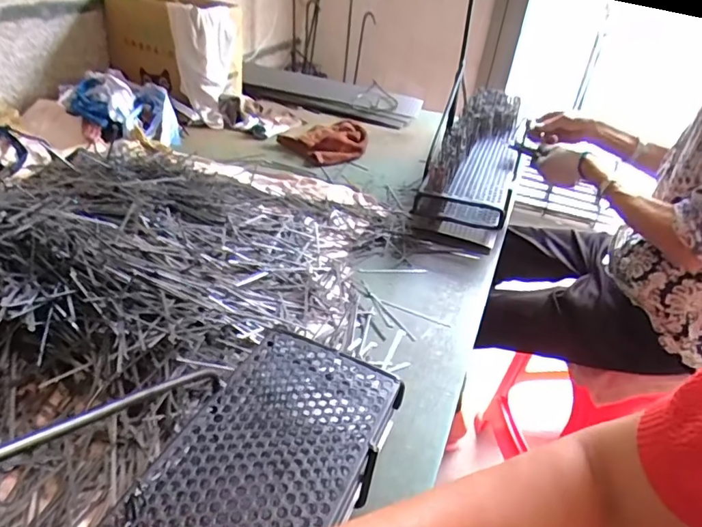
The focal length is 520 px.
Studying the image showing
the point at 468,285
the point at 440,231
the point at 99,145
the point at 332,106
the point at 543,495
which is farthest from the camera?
the point at 332,106

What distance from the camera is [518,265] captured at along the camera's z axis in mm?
1229

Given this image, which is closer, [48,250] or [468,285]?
[48,250]

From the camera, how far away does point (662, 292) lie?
828 mm

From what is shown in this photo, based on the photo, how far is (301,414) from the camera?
0.45 metres

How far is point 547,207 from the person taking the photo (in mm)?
2547

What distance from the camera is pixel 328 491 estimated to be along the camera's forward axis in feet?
1.30

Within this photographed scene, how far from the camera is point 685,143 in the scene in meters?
0.83

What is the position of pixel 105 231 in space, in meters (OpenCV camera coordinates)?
(-0.308, -0.041, 0.651)

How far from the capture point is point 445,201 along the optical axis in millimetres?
872

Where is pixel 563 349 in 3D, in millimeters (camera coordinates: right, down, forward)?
(366, 148, 896)

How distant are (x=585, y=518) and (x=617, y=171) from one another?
0.95m

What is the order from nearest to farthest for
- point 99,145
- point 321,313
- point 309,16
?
point 321,313 < point 99,145 < point 309,16

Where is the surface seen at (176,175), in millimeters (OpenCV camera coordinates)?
(-283, -143, 841)

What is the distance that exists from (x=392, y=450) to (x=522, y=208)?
84.70 inches

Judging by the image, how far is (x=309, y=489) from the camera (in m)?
0.40

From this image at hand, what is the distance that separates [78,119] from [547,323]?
1.02m

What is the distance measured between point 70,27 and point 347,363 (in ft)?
3.85

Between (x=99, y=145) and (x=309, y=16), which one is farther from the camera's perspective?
(x=309, y=16)

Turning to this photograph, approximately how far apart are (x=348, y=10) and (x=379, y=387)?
1984mm

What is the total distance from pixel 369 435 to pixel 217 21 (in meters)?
1.12

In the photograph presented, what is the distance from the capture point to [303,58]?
7.566ft

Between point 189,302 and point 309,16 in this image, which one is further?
point 309,16
